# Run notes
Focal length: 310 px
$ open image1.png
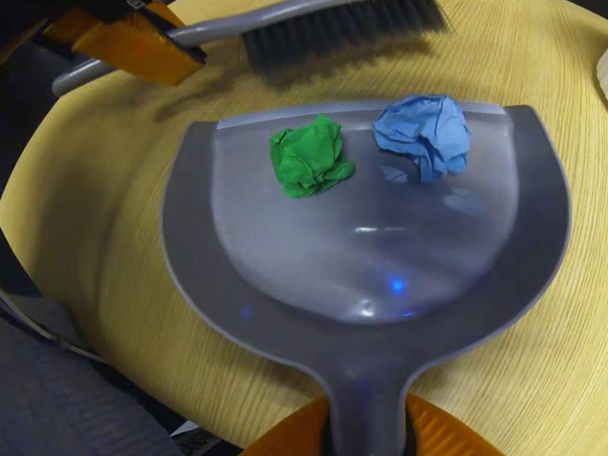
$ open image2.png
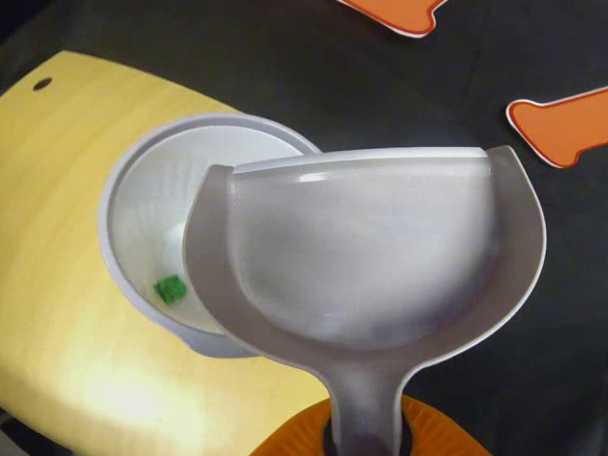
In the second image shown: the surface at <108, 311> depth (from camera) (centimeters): 33.1
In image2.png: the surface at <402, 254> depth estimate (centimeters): 14.4
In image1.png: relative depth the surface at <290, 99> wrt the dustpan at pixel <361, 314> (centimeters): 6.2
